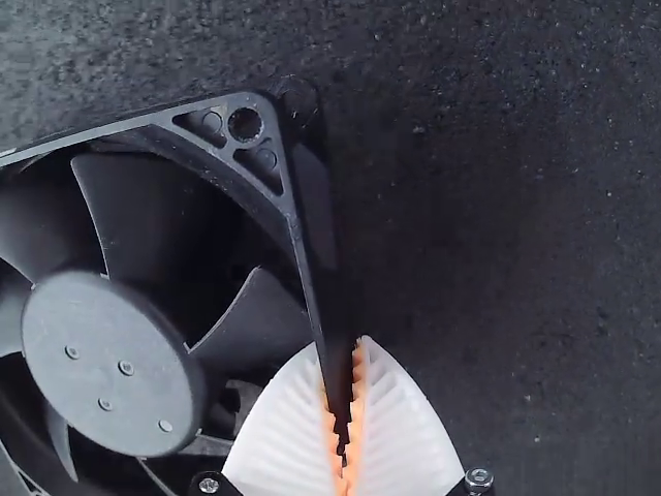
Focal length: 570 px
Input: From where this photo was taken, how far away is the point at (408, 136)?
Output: 12.3 centimetres.
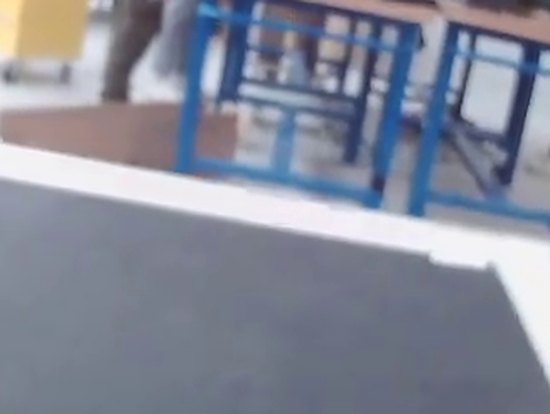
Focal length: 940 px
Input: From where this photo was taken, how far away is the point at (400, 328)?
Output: 81.1 centimetres.
